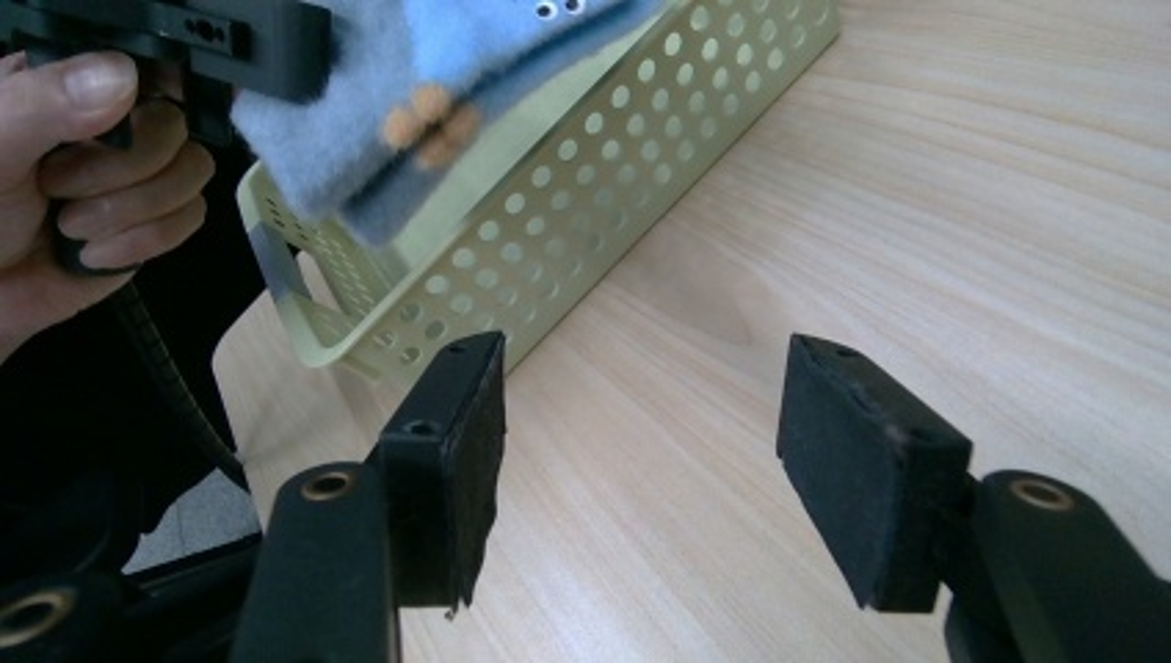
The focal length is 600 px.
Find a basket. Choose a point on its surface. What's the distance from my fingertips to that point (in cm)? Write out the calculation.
Where the fingertips would meet: at (632, 366), depth ≈ 11.2 cm
Basket: at (600, 150), depth ≈ 24.7 cm
Forward = object depth - fingertip depth = 24.7 - 11.2 = 13.5 cm
Right of the fingertips ≈ -0.2 cm
Down from the fingertips ≈ -8.1 cm
Total distance = √(forward² + right² + down²) = √(13.5² + (-0.2)² + (-8.1)²) = 15.7 cm
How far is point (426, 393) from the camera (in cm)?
8.1
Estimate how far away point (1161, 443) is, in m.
0.16
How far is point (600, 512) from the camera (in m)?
0.23
